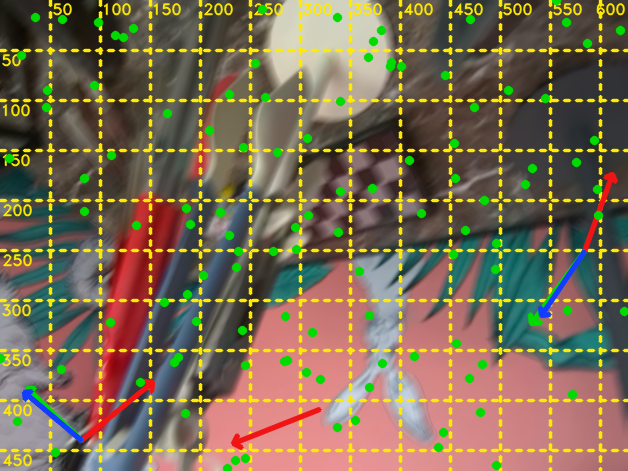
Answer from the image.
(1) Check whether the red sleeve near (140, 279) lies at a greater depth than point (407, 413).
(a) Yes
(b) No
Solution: (b)
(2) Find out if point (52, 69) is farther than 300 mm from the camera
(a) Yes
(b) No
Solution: (a)
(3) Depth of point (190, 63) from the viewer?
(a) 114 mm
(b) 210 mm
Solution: (b)
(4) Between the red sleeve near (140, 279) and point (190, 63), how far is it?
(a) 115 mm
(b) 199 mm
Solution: (a)
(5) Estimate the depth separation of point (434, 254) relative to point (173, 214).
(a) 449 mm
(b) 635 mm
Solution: (a)
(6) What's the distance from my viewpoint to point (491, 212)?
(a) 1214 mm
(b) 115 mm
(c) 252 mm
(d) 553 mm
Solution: (d)
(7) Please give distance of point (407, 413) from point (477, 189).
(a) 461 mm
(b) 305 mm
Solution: (b)
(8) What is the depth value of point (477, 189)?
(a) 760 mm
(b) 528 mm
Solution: (b)
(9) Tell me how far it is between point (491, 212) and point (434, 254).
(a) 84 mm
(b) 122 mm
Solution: (b)
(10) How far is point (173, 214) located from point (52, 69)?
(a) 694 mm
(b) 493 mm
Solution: (b)
